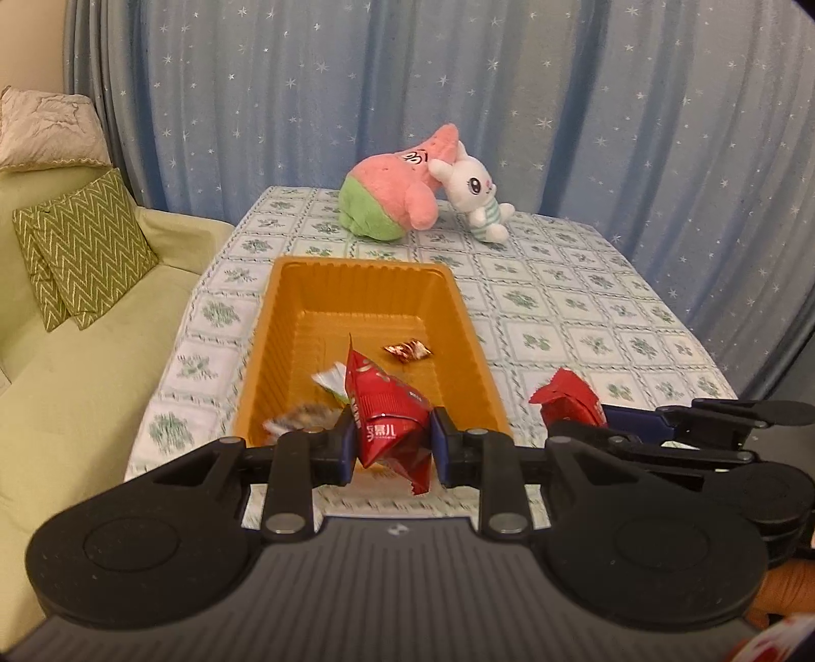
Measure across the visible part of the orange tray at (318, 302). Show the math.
Actual size: about 21.4 cm
Edges: (251, 352), (478, 341)
Apparent size = sqrt((478 - 251)^2 + (352 - 341)^2) = 227 px
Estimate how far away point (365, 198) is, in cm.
57.3
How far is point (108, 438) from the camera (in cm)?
61.1
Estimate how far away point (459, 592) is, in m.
0.04
